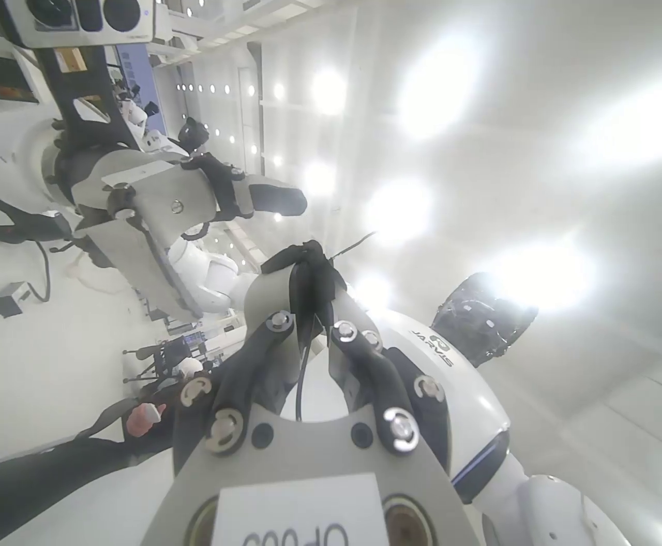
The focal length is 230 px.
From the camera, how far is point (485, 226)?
3330 millimetres

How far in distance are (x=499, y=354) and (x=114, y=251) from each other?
0.638m

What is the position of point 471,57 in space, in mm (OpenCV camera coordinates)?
(1935, -2699, 2913)

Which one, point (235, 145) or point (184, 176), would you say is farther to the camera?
point (235, 145)

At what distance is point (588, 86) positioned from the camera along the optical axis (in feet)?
7.760

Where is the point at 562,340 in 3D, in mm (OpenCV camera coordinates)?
(3370, 955, 3175)

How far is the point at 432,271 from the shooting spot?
4.051 metres

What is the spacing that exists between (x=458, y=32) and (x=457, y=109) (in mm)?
869

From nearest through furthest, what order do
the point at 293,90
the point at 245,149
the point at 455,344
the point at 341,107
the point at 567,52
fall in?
the point at 455,344 < the point at 567,52 < the point at 341,107 < the point at 293,90 < the point at 245,149

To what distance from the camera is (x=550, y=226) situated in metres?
2.877

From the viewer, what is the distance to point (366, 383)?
0.243 ft

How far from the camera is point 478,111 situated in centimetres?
301.5

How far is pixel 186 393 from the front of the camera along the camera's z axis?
0.073 meters

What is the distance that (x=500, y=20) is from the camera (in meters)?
2.660

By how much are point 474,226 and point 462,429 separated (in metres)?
3.898

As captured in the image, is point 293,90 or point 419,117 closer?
point 419,117

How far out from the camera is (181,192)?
15.2 centimetres

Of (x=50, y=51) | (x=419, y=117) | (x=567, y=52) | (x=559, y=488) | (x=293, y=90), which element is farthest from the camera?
(x=293, y=90)

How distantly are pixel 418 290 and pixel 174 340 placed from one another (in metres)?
4.306

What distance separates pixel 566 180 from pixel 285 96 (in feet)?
16.501

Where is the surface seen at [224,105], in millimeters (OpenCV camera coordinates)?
(-2481, -4397, 6109)

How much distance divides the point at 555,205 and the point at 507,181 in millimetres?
587
